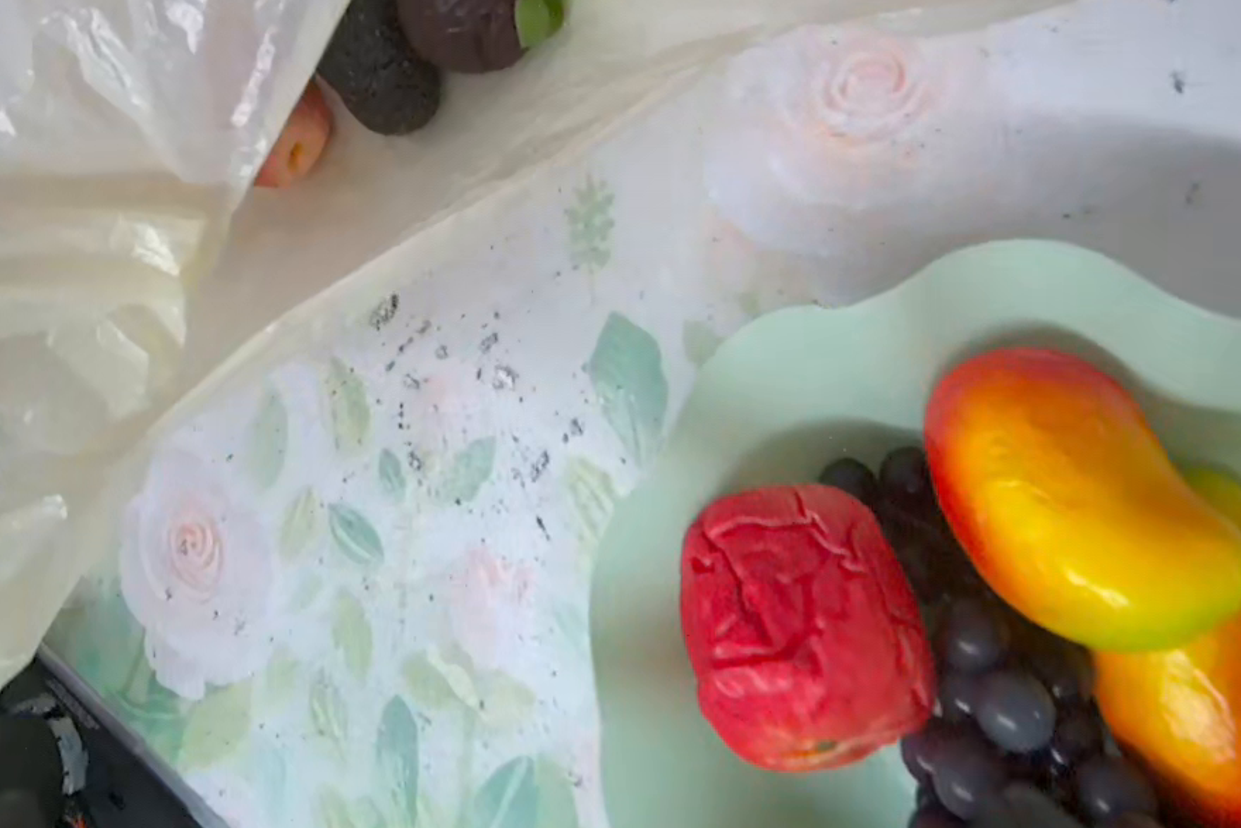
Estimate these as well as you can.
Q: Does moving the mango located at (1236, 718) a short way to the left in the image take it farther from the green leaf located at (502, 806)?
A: no
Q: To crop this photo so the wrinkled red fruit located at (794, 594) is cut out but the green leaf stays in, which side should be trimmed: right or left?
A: right
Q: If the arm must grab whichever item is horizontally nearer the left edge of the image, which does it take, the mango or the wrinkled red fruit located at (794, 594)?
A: the wrinkled red fruit
